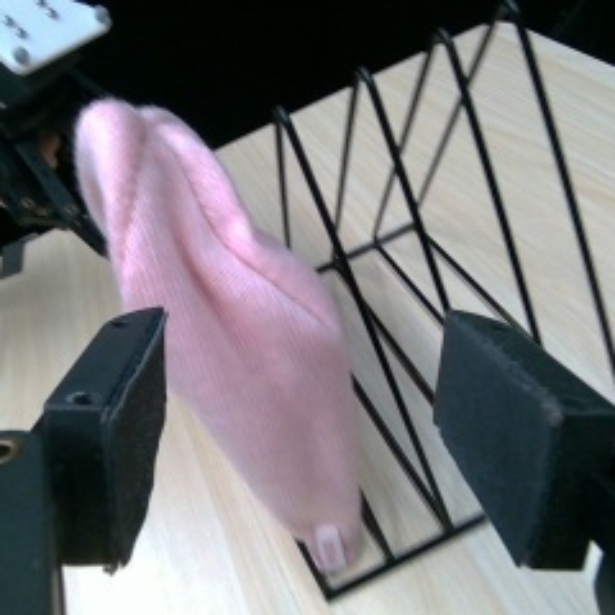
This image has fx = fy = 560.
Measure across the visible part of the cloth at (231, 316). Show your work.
Physical size ≈ 15.8 cm
Edges: (77, 122), (358, 475)
Size in pixels = √((358 − 77)² + (475 − 122)²) = 451 px
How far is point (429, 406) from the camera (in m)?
0.296
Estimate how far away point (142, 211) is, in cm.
15.4
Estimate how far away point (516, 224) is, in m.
0.352
